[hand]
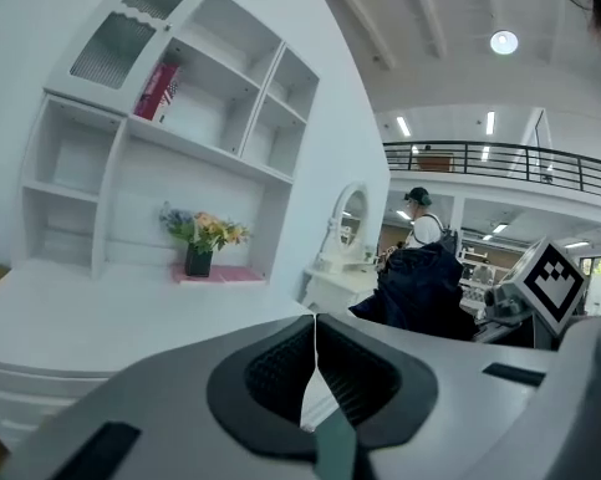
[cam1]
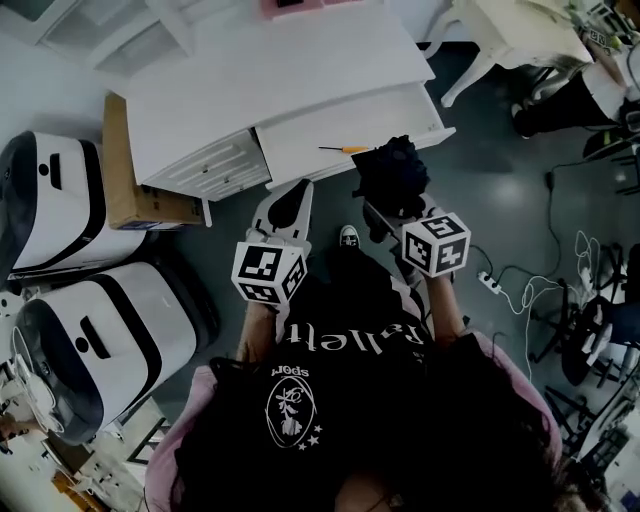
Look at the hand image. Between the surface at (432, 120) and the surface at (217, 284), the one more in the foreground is the surface at (217, 284).
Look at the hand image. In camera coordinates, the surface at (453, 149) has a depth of 3.40 m.
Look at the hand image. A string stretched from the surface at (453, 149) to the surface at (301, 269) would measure 4.77 m.
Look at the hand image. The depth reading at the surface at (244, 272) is 0.94 m.
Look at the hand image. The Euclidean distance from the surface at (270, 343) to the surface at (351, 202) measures 1.85 m.
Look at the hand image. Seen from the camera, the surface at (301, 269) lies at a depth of 1.44 m.
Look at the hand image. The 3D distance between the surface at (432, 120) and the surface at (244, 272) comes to 6.20 m.
